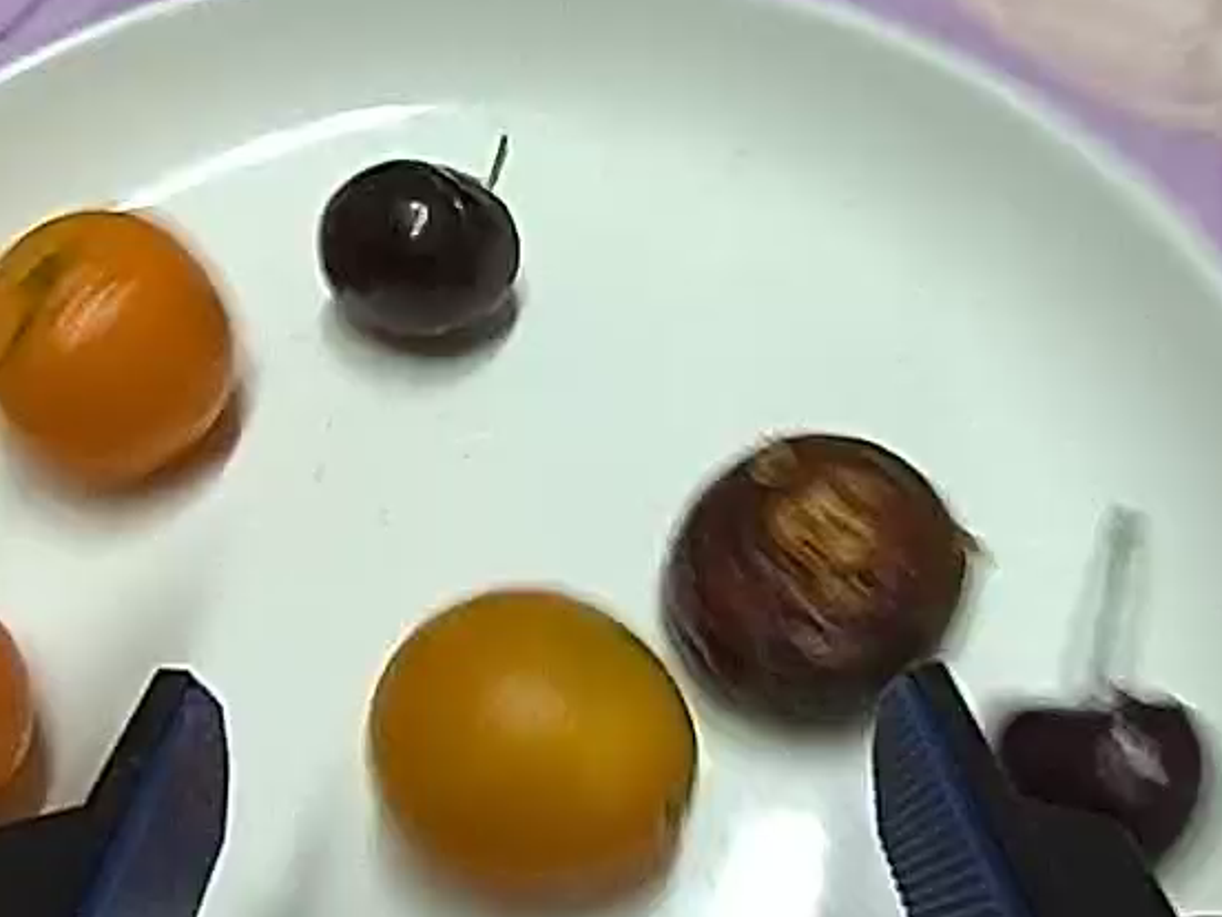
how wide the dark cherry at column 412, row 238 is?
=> Approximately 31 millimetres
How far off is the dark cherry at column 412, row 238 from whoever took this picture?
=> Approximately 203 millimetres
